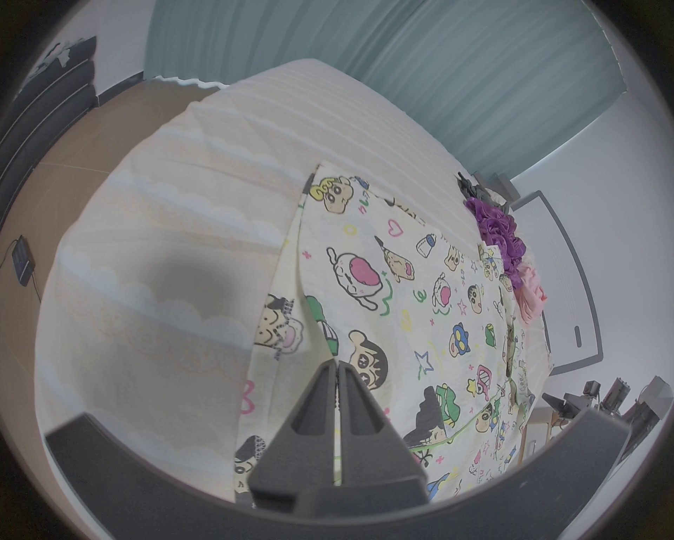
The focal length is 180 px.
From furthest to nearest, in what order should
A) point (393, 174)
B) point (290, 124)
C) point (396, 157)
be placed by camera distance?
point (396, 157) → point (393, 174) → point (290, 124)

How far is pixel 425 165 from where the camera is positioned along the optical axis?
0.423 meters

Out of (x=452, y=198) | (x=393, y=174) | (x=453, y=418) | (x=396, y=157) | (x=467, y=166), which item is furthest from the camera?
(x=467, y=166)

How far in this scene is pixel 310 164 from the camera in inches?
7.38

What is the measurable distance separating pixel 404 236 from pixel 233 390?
0.221 m

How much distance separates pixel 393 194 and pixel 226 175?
0.215m

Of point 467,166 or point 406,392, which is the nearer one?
point 406,392

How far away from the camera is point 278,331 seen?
0.107 m

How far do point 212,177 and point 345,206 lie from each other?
0.126 meters

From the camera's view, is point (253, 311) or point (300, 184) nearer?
point (253, 311)

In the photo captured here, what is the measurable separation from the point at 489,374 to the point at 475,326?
8.1 centimetres

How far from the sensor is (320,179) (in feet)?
0.574

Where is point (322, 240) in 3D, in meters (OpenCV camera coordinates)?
(-0.011, -0.024, 0.151)

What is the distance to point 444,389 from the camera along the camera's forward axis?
149mm

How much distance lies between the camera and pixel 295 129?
206 mm

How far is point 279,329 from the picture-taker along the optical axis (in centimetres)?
10.7

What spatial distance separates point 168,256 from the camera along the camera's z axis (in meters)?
0.090

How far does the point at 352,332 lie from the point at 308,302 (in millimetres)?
37

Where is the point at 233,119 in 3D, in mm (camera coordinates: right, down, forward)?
(-123, -180, 161)

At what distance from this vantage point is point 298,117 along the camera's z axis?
0.225m

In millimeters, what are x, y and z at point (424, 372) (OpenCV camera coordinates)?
(82, 95, 144)

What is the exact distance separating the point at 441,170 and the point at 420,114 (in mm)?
921

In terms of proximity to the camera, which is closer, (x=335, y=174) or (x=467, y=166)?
(x=335, y=174)
